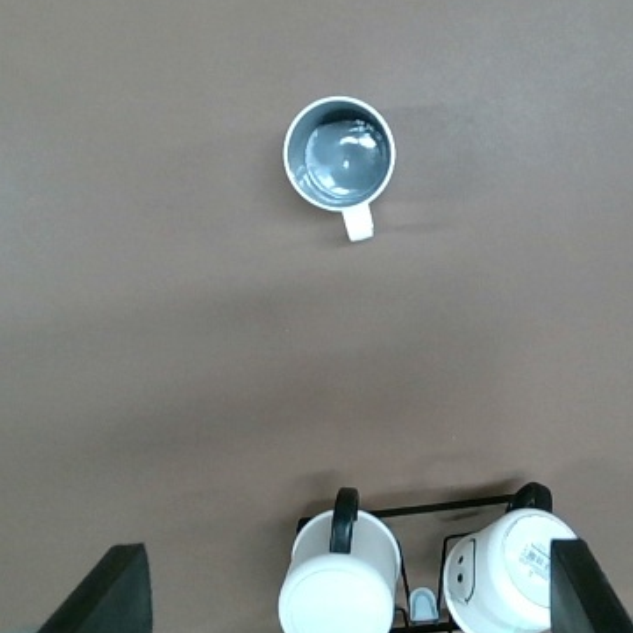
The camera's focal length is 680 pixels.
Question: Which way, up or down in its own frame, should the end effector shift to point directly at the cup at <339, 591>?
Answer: Shift down.

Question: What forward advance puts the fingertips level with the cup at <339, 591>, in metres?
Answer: Looks like 0.297 metres.

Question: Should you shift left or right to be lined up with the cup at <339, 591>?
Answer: My answer: left.

